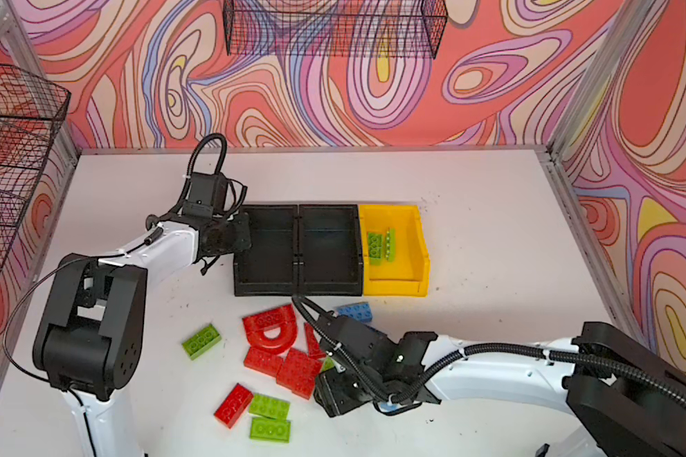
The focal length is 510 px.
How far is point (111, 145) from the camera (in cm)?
127.1
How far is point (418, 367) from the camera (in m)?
0.605
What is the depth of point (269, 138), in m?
1.268
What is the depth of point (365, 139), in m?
1.275
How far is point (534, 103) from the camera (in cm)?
119.6
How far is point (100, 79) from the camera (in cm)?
112.2
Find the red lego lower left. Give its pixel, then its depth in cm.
(239, 397), 84.0 cm
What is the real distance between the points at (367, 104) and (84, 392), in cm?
88.0
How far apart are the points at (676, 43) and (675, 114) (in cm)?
12.2
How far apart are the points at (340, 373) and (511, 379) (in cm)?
31.1
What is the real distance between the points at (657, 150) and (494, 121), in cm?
37.3
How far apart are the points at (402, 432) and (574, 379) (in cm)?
43.1
